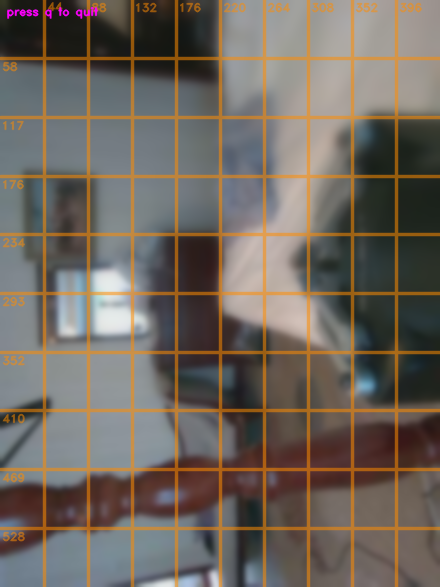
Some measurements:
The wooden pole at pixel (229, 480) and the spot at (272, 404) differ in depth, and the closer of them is the wooden pole at pixel (229, 480).
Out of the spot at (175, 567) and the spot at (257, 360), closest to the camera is the spot at (257, 360).
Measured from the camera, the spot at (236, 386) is 3.63 meters away.
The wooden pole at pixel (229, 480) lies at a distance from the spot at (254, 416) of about 2.53 meters.
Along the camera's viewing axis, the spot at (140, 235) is 3.45 meters out.
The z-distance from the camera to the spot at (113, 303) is 3.36 meters.
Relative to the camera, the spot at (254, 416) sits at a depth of 2.96 meters.
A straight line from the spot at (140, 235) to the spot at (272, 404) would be 1.95 meters long.
